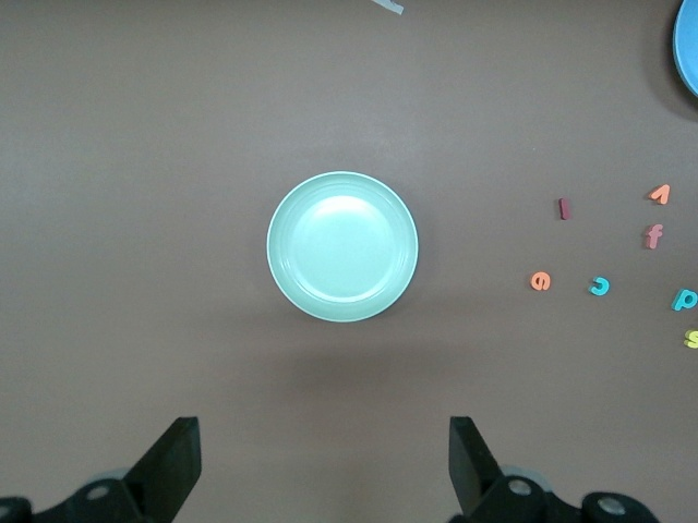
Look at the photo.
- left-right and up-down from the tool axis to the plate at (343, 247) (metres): 0.003 left, 0.051 up
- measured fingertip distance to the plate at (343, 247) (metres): 0.420
